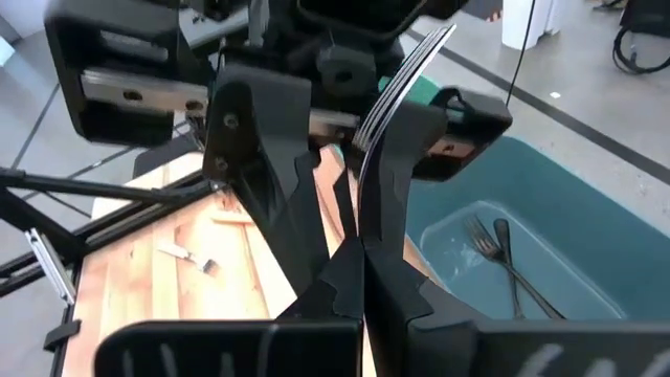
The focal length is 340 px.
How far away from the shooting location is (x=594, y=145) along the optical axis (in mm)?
1506

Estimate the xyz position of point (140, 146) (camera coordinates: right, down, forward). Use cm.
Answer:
(-8.2, -1.9, 14.5)

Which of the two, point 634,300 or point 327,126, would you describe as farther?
point 634,300

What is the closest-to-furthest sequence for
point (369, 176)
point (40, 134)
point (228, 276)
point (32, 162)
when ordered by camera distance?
point (369, 176) < point (228, 276) < point (32, 162) < point (40, 134)

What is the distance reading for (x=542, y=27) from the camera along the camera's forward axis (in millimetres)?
2069

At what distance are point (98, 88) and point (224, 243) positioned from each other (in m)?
0.51

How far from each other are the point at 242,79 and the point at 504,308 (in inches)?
16.50

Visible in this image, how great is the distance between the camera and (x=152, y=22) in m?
0.11

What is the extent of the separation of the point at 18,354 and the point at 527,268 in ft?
2.63

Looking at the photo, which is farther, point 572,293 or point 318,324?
point 572,293

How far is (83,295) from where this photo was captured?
2.003 ft

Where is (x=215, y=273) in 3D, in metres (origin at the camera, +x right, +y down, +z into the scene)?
(-0.195, 0.139, 0.564)

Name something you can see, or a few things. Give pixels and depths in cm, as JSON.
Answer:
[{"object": "silver fork", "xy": [403, 78], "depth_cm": 12.8}]

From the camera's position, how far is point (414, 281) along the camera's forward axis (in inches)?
2.92

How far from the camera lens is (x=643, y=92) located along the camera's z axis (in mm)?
1626

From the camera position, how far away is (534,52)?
206.8 cm

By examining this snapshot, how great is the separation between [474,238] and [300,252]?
429mm

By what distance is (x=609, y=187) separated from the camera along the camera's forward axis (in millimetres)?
1351
